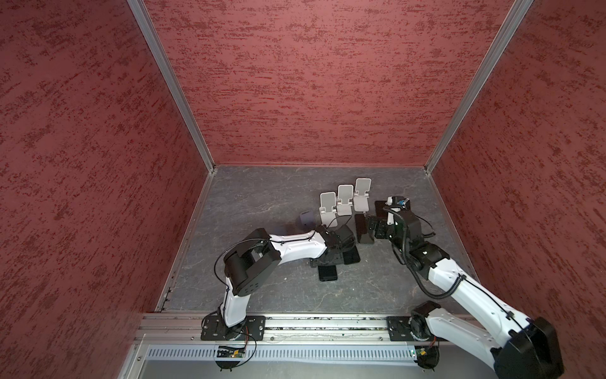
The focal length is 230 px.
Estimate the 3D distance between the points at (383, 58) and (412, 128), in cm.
37.7
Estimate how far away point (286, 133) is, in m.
1.100
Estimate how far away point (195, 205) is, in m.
1.127
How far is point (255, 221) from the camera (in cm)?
102.2
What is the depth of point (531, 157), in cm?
69.6
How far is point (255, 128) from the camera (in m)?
1.079
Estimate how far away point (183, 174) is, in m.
1.011
